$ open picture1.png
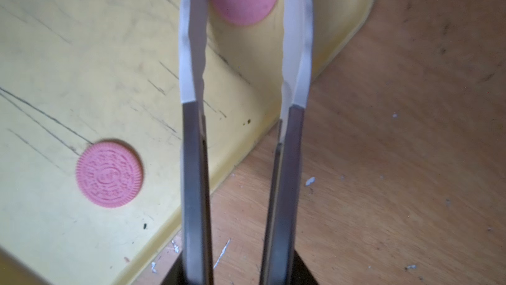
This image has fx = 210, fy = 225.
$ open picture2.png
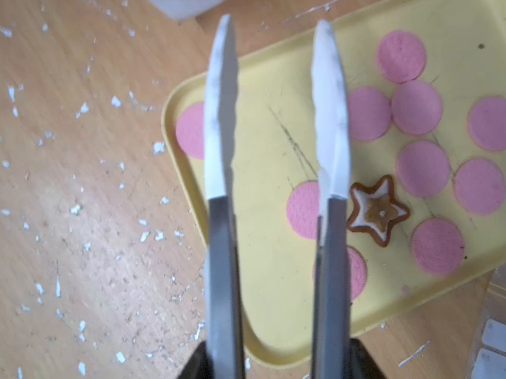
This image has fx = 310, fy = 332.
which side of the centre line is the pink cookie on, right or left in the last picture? Right
